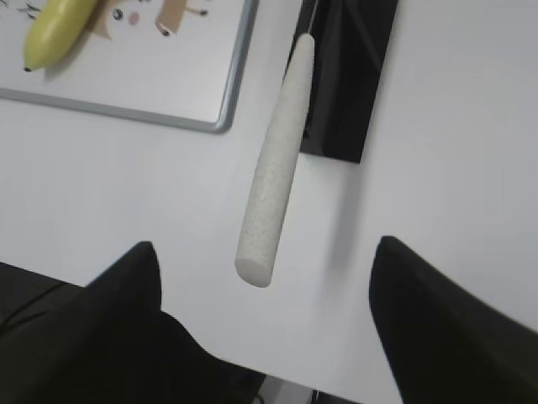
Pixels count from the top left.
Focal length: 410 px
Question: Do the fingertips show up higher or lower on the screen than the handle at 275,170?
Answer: lower

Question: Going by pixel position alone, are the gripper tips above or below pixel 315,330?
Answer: above

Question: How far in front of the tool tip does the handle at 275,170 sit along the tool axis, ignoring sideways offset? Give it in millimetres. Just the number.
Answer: 86

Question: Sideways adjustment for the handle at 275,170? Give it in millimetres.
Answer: right: 6

